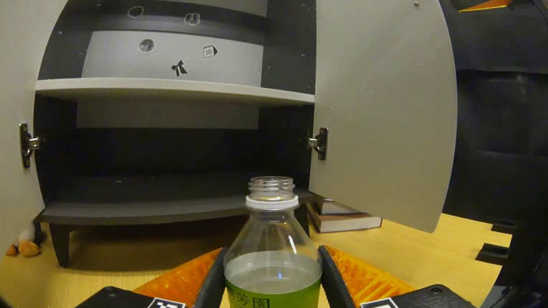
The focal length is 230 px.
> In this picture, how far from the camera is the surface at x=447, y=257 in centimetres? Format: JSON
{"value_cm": 32.4}
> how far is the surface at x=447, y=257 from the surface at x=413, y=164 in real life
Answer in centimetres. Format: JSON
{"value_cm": 30.0}
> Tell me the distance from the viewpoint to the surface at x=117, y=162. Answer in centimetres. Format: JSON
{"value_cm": 47.7}
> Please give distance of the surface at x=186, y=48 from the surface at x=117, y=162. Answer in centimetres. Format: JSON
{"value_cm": 37.0}
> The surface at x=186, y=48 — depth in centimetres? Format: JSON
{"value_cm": 51.4}
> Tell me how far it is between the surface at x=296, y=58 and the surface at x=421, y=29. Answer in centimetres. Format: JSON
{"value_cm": 29.9}
